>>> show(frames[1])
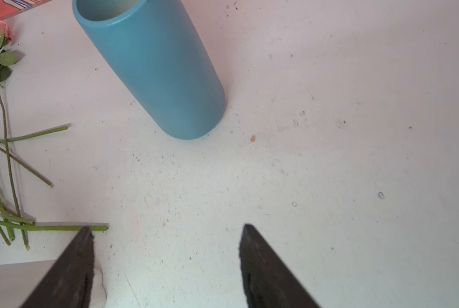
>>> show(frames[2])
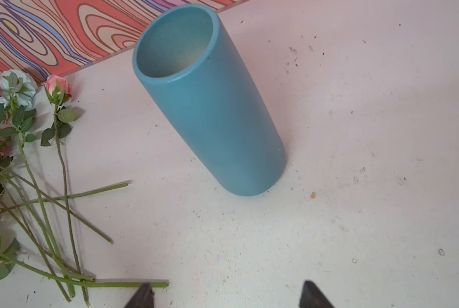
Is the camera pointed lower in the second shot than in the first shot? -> no
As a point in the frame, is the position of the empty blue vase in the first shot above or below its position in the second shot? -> above
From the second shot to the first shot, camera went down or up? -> down
